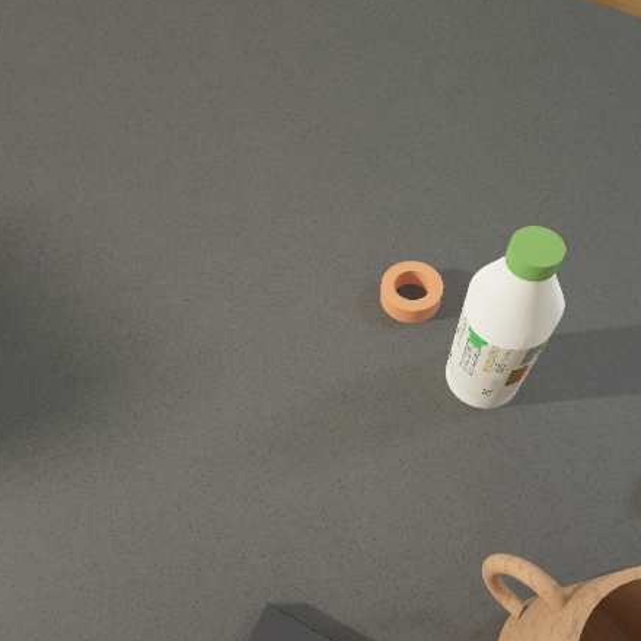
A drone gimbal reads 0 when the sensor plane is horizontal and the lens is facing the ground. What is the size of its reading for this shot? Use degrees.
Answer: 33°.
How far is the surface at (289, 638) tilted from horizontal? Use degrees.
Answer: 0°.
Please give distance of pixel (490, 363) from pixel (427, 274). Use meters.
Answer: 0.13m.
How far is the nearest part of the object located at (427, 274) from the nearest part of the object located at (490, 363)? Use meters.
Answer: 0.04m.
